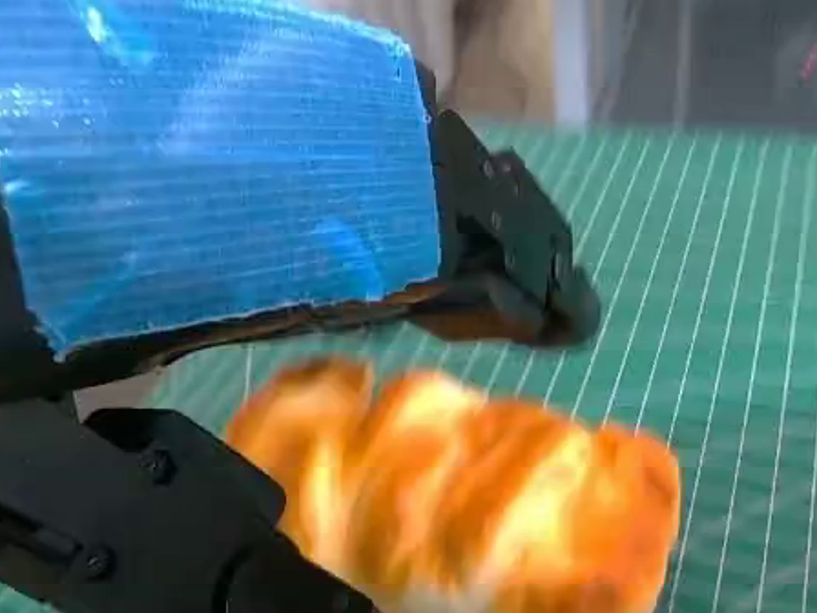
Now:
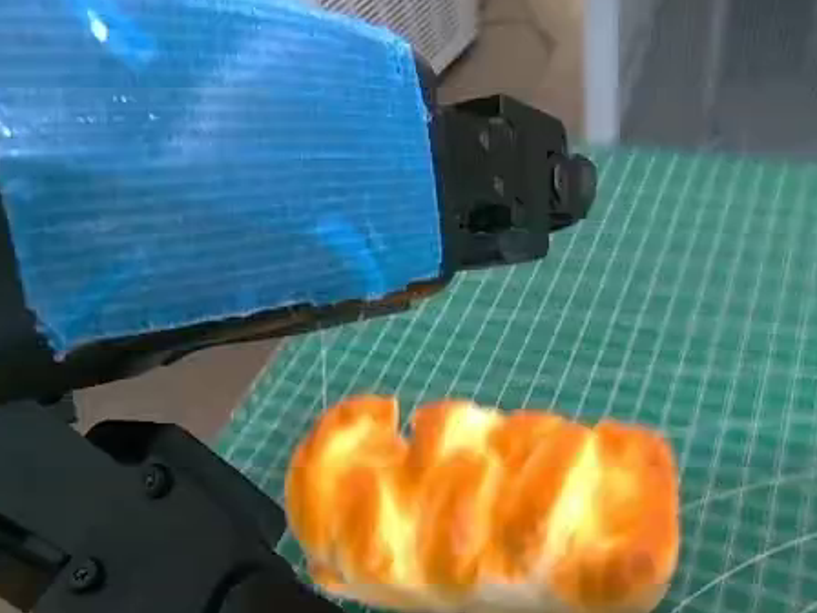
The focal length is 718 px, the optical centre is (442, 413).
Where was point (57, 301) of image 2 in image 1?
on the gripper
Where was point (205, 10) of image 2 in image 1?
on the gripper
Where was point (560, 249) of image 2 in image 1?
hidden
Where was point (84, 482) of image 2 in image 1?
on the gripper
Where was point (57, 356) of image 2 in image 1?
on the gripper
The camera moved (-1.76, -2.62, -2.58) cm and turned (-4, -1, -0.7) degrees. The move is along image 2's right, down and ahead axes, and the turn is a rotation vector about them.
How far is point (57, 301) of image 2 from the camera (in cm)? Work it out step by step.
Match in image 1: it moves with the camera, so can't triangulate
Depth ≈ 5.7 cm
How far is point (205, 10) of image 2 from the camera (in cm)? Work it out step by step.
Match in image 1: it moves with the camera, so can't triangulate
Depth ≈ 6.1 cm
